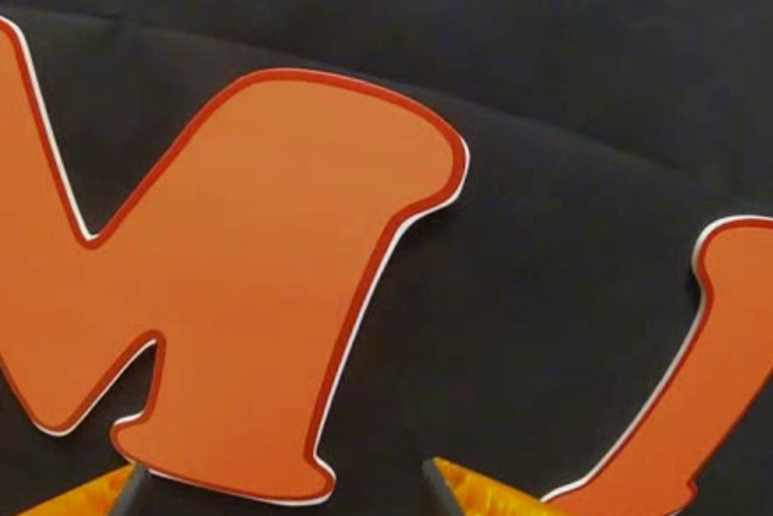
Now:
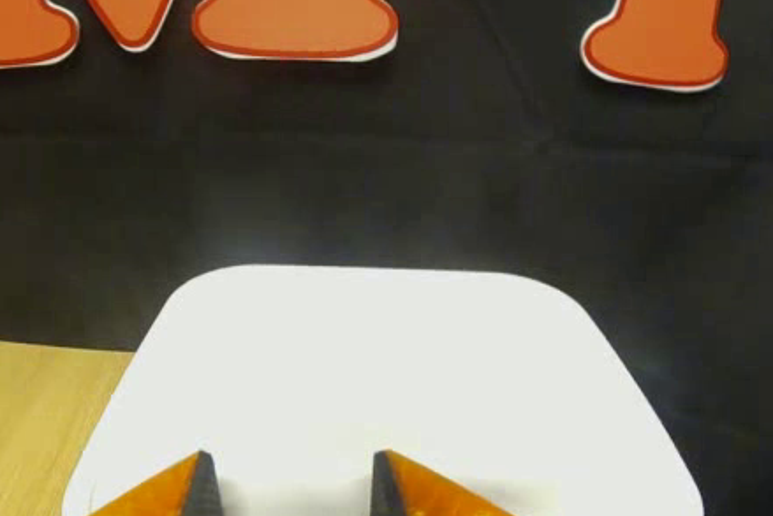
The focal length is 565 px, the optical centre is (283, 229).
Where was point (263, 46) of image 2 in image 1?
[186, 472]
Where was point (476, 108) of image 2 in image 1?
out of view
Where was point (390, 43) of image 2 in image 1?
[323, 496]
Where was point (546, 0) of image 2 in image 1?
[523, 465]
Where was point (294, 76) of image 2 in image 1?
[208, 499]
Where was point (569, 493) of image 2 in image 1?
out of view
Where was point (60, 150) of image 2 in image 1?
out of view
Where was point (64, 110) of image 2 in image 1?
out of view
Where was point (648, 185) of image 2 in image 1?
out of view
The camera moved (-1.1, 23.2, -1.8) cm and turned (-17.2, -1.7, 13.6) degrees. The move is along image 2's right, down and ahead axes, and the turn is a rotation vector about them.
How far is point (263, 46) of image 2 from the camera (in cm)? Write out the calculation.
Match in image 1: (186, 472)
Lens distortion: too large to triangulate
Depth by eye ≈ 39.1 cm
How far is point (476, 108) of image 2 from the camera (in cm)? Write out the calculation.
Match in image 1: out of view, so can't triangulate
Depth by eye ≈ 42.0 cm
